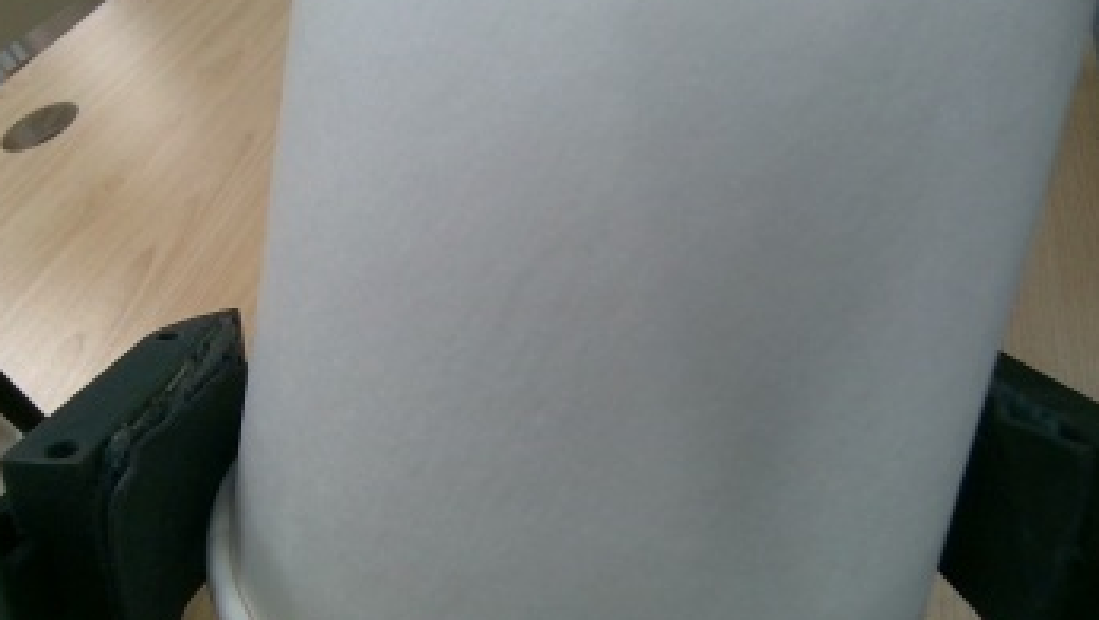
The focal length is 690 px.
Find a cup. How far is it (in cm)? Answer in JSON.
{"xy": [659, 319], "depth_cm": 5.2}
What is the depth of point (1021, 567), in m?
0.071
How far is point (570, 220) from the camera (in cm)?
5.1
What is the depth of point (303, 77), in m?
0.062
